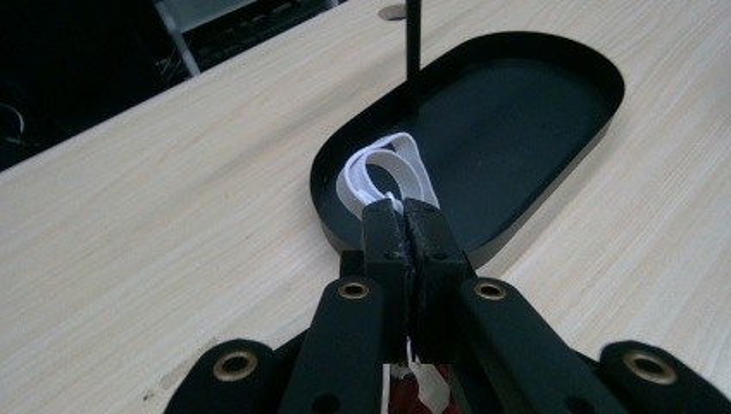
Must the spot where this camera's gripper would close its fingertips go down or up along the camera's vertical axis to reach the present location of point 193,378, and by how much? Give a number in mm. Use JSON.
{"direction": "down", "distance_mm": 17}

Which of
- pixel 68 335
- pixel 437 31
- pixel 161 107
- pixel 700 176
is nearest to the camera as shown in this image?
pixel 68 335

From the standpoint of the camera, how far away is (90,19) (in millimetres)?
1146

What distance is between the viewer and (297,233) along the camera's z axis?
11.17 inches

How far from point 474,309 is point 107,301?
0.947ft

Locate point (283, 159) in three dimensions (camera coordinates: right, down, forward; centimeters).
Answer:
(-7.4, -4.3, 33.8)

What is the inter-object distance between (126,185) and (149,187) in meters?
0.024

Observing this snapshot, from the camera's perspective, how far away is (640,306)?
0.224 metres

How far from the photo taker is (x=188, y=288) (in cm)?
26.4

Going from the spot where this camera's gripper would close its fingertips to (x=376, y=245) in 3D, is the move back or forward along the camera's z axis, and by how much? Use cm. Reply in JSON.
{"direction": "back", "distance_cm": 2.9}

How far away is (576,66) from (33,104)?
5.423ft

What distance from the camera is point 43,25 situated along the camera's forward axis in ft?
3.725

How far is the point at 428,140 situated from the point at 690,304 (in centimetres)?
21.1

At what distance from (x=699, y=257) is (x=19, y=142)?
155.8cm

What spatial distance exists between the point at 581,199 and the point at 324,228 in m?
0.191

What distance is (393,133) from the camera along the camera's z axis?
0.340 m

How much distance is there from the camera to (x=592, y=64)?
1.139 ft

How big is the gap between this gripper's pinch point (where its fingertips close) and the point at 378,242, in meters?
0.028

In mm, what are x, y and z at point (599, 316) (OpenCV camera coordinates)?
(140, 66, 223)

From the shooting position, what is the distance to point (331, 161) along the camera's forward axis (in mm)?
311

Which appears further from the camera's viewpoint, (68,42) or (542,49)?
(68,42)

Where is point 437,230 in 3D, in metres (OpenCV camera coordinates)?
(0.017, 0.006, 0.091)

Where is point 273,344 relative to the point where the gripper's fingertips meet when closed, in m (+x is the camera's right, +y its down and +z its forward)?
(-0.067, 0.078, 0.119)

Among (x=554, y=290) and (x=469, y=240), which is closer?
(x=554, y=290)

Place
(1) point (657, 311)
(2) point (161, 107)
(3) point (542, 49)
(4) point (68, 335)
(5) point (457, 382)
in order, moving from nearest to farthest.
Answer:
(5) point (457, 382) < (1) point (657, 311) < (4) point (68, 335) < (3) point (542, 49) < (2) point (161, 107)

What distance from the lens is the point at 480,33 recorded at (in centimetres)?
43.7

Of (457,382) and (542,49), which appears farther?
(542,49)
